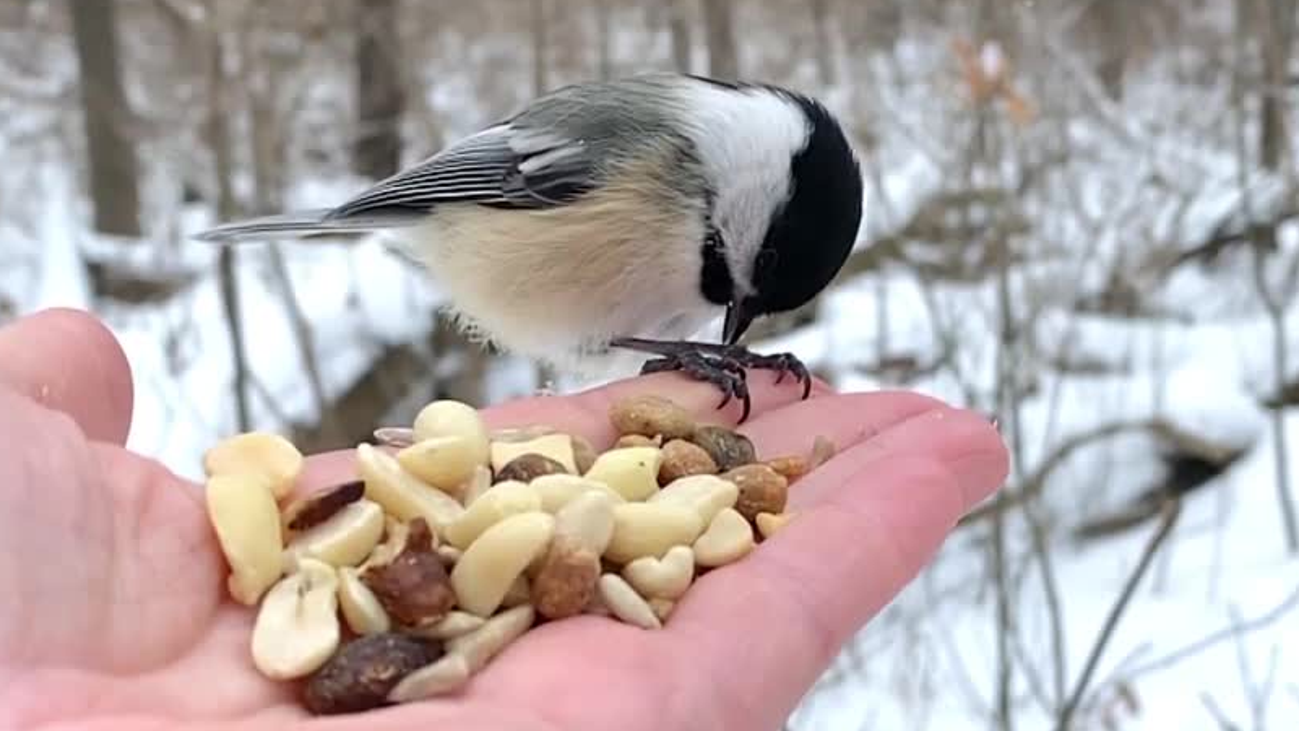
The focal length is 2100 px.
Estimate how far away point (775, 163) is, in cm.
36.8
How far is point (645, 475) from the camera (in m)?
0.317
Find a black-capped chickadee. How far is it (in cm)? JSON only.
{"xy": [622, 220], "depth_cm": 38.0}
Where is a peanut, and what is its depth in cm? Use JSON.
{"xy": [245, 532], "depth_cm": 28.2}
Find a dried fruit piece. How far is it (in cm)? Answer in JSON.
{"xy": [366, 673], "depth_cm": 25.8}
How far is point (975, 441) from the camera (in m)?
0.314
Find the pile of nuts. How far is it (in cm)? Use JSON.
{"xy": [476, 538], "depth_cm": 28.9}
